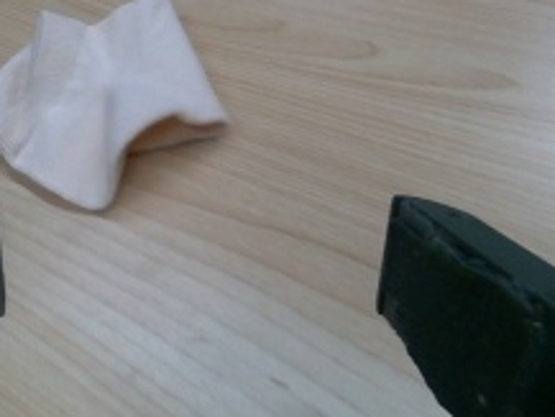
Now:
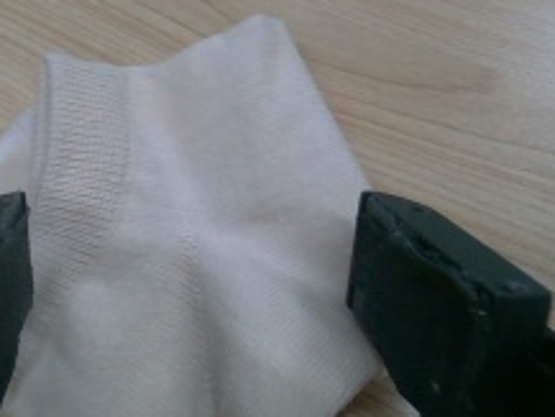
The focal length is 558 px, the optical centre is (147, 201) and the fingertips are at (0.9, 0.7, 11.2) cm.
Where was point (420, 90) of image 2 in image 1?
[245, 32]
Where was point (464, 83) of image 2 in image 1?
[267, 27]
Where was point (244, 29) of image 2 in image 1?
out of view
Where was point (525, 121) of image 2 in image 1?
[297, 42]
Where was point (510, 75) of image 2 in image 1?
[292, 23]
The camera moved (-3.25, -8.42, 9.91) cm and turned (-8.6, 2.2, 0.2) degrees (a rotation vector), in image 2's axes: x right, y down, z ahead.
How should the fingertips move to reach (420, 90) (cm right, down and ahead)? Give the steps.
Match in image 1: (245, 32)
Lens distortion: small
With the camera's turn undone = (245, 32) rotated by (8.6, -2.2, -0.2) degrees = (227, -63)
Shift in x = 227 - 420 = -193 px
Pixels from centre = 227 - 147 = 80 px
Depth = (focal length * move right - pixels from centre * move ahead) / shift = (558 * (-3.25) - 80 * 9.91) / (-193) = (-1813.5 - 792.8) / (-193) = -2606.3 / (-193) = 13.5 cm
Right of the camera = (x - centre x) * depth / focal length = (420 - 147) * 13.5 / 558 = 6.6 cm
Down from the camera = (y - centre y) * depth / focal length = (90 - 201) * 13.5 / 558 = -2.7 cm
From the fingertips = (right, down, depth) - fingertips = (6.6, -2.7, 13.5) - (0.9, 0.7, 11.2) = (5.7, -3.4, 2.3) cm
Is that point where the fingertips would close? no
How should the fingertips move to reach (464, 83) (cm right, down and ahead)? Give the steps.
Match in image 1: (267, 27)
Lens distortion: small
With the camera's turn undone = (267, 27) rotated by (8.6, -2.2, -0.2) degrees = (251, -69)
Shift in x = 251 - 464 = -213 px
Pixels from centre = 251 - 147 = 104 px
Depth = (focal length * move right - pixels from centre * move ahead) / shift = (558 * (-3.25) - 104 * 9.91) / (-213) = (-1813.5 - 1030.64) / (-213) = -2844.14 / (-213) = 13.4 cm
Right of the camera = (x - centre x) * depth / focal length = (464 - 147) * 13.4 / 558 = 7.6 cm
Down from the camera = (y - centre y) * depth / focal length = (83 - 201) * 13.4 / 558 = -2.8 cm
From the fingertips = (right, down, depth) - fingertips = (7.6, -2.8, 13.4) - (0.9, 0.7, 11.2) = (6.7, -3.5, 2.2) cm
Is that point where the fingertips would close? no
